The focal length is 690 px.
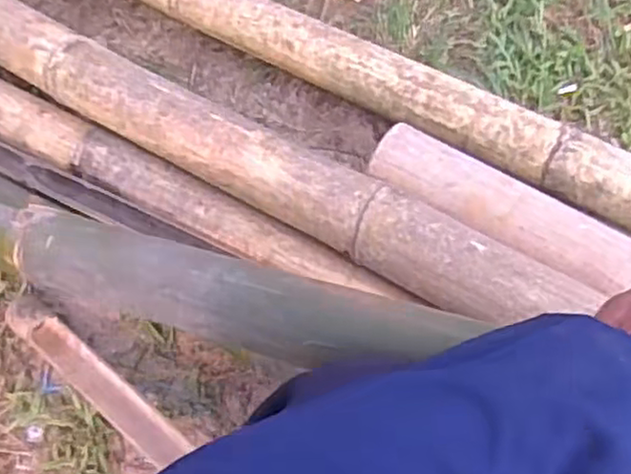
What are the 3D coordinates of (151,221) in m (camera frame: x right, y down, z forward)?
(-0.176, -0.016, 0.759)

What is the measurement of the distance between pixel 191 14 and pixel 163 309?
47.1cm

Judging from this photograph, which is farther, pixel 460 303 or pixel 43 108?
pixel 43 108

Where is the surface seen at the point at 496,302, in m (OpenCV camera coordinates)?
(0.157, 0.056, 0.582)

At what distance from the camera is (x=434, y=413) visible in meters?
0.272

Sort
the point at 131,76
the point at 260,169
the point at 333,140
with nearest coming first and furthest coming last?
the point at 260,169
the point at 131,76
the point at 333,140

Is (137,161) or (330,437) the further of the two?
(137,161)

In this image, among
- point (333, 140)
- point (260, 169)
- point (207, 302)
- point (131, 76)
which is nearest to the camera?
point (207, 302)

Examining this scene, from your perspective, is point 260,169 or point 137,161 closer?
point 260,169

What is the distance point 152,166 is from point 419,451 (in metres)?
0.565

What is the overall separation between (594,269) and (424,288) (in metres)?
0.155

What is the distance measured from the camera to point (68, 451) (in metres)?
0.737

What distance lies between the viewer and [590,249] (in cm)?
61.3

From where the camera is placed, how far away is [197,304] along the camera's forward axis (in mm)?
538

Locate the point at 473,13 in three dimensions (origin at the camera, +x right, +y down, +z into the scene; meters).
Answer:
(0.200, -0.282, 0.879)

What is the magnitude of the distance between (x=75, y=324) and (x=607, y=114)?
0.654 meters

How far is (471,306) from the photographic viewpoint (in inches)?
23.49

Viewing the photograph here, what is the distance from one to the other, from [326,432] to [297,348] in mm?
264

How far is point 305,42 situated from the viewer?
813 mm

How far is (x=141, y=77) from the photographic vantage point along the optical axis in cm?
76.2

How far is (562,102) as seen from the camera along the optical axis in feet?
2.657

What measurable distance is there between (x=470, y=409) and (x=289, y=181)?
1.369 feet

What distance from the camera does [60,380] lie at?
76.2 centimetres
